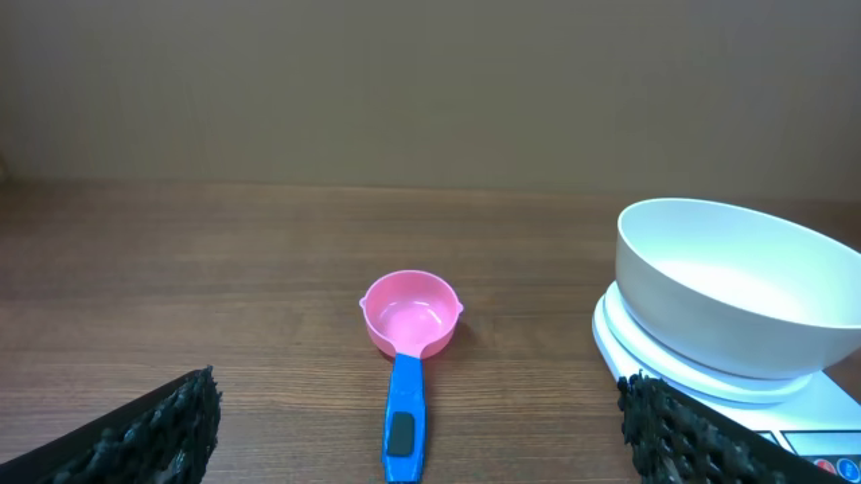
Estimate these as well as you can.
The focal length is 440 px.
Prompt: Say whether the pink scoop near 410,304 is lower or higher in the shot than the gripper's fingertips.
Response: higher

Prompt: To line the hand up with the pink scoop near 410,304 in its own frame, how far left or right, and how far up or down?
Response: left: 1.7cm, then down: 13.7cm

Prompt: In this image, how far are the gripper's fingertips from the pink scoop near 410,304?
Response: 27.5cm

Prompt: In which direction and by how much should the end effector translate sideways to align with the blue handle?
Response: left: 1.6cm

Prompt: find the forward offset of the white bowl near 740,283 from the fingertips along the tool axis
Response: 23.6cm

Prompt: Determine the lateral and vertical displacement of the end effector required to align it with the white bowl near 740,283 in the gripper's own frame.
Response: right: 25.6cm, then down: 11.4cm

